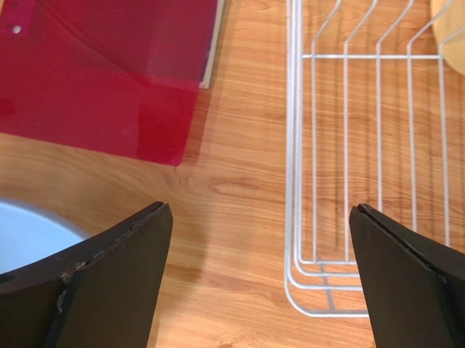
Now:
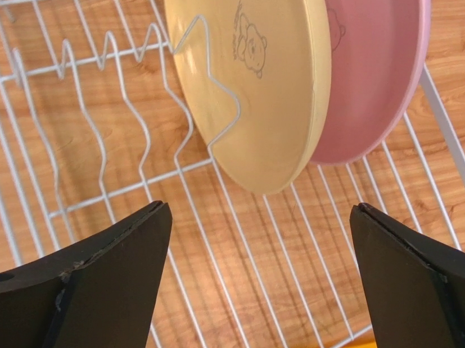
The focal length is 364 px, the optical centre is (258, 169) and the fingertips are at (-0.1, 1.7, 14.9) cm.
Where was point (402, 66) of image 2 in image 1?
out of view
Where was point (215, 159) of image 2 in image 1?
[442, 54]
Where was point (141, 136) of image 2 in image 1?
[381, 26]
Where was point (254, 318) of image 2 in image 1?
[423, 209]
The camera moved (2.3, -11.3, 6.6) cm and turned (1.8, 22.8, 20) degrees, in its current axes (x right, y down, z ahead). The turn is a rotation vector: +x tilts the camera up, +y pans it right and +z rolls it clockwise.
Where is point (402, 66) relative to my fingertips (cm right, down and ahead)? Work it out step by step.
In image 1: out of view, so can't triangulate
Estimated depth ≈ 20.1 cm
Right of the camera = (x − centre x) × depth / focal length = (402 − 258) × 20.1 / 364 = 8.0 cm
Down from the camera = (y − centre y) × depth / focal length = (66 − 169) × 20.1 / 364 = -5.7 cm
From the fingertips = (right, down, depth) − fingertips = (8.0, -5.7, 20.1) − (-0.1, 1.7, 14.9) = (8.1, -7.4, 5.2) cm
Is that point where the fingertips would close? no
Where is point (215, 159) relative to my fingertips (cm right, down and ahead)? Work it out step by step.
In image 1: (442, 54)
Lens distortion: small
Corrected for the turn = (442, 54) rotated by (-1.8, -22.8, -20) degrees = (243, 49)
Shift in y = 49 − 159 = -110 px
Pixels from centre = 49 − 169 = -120 px
Depth = (focal length × move down − pixels from centre × move ahead) / shift = (364 × (-11.3) − (-120) × 6.6) / (-110) = (-4113.2 − (-792)) / (-110) = -3321.2 / (-110) = 30.2 cm
Right of the camera = (x − centre x) × depth / focal length = (215 − 258) × 30.2 / 364 = -3.6 cm
Down from the camera = (y − centre y) × depth / focal length = (159 − 169) × 30.2 / 364 = -0.8 cm
From the fingertips = (right, down, depth) − fingertips = (-3.6, -0.8, 30.2) − (-0.1, 1.7, 14.9) = (-3.5, -2.5, 15.3) cm
Is that point where the fingertips would close? no
